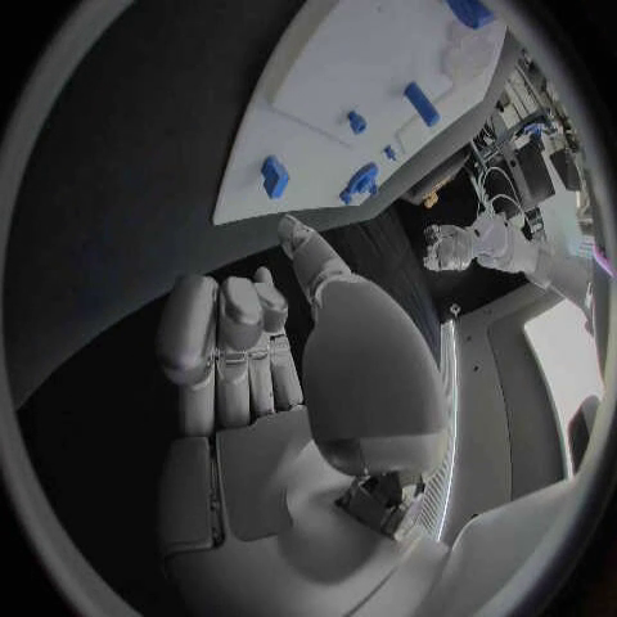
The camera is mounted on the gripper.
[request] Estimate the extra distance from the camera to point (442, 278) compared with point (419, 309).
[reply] 36.9 cm
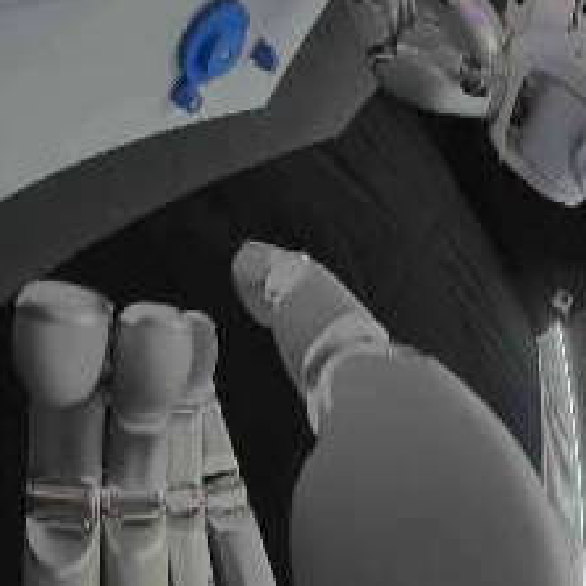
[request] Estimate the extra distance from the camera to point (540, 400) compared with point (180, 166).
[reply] 156.8 cm
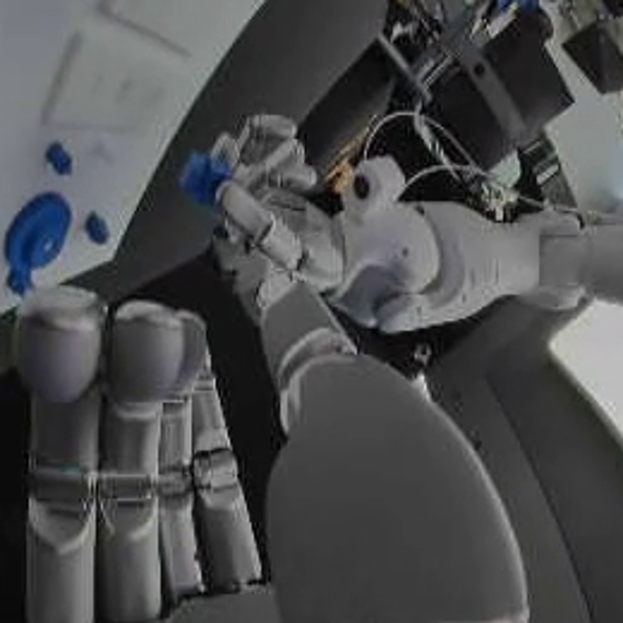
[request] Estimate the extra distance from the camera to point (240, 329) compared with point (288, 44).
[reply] 89.7 cm
